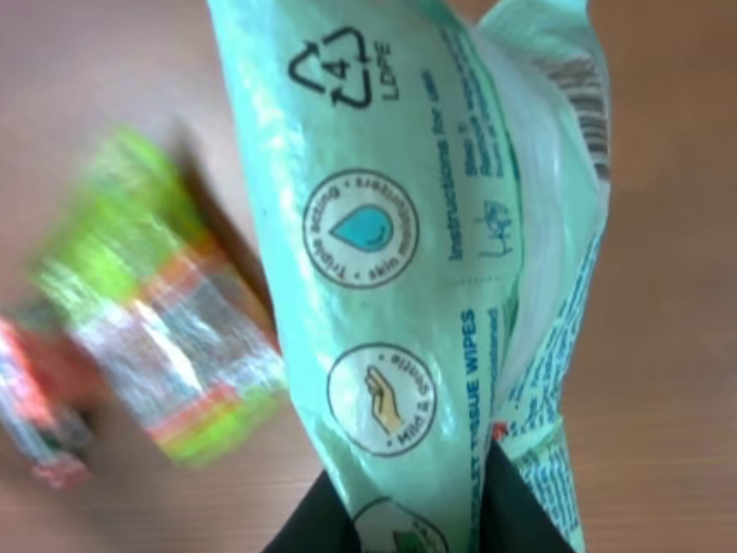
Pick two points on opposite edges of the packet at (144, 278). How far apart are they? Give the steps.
Real size ≈ 19.2 cm
Opposite edges: (81, 187), (249, 430)
Apparent size = √((249 − 81)² + (430 − 187)²) = 295 px
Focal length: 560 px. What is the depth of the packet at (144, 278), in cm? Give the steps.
Depth = focal length × real size ÷ apparent size = 560 × 19.2 ÷ 295 = 36.4 cm
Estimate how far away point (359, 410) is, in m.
0.07
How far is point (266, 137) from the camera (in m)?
0.07
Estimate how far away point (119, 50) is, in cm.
32.9
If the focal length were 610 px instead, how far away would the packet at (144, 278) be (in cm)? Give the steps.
Depth = focal length × real size ÷ apparent size = 610 × 19.2 ÷ 295 = 39.7 cm
